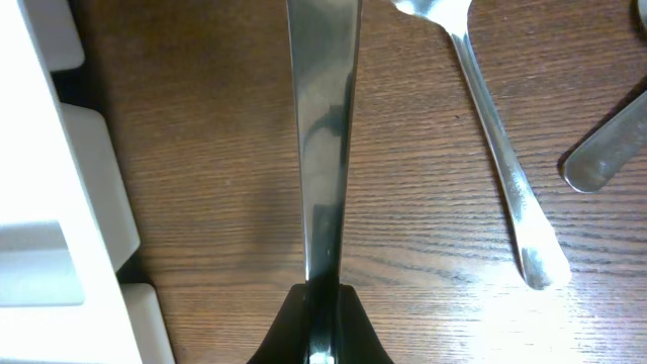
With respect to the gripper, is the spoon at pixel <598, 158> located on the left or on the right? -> right
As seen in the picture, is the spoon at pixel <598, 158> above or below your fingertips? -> above
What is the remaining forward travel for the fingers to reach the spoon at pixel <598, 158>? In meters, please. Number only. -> 0.055
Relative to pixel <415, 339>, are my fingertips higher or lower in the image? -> higher
